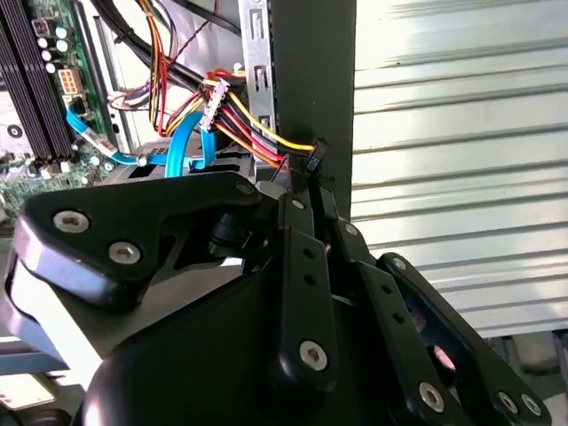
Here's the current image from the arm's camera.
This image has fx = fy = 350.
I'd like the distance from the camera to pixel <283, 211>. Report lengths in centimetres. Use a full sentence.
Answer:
The camera sees pixel <283, 211> at a depth of 11.4 cm.
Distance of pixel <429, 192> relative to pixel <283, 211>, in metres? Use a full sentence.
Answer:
In the real scene, pixel <283, 211> and pixel <429, 192> are separated by 0.320 m, point to point.
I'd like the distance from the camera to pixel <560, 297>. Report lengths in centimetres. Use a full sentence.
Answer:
The depth of pixel <560, 297> is 47.1 cm.
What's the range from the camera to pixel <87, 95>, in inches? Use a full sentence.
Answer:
Measured from the camera, pixel <87, 95> is 12.1 in away.
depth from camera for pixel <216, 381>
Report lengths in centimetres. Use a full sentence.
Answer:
The distance between the lens and pixel <216, 381> is 5.8 cm.
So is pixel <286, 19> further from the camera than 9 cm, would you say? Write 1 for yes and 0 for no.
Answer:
1
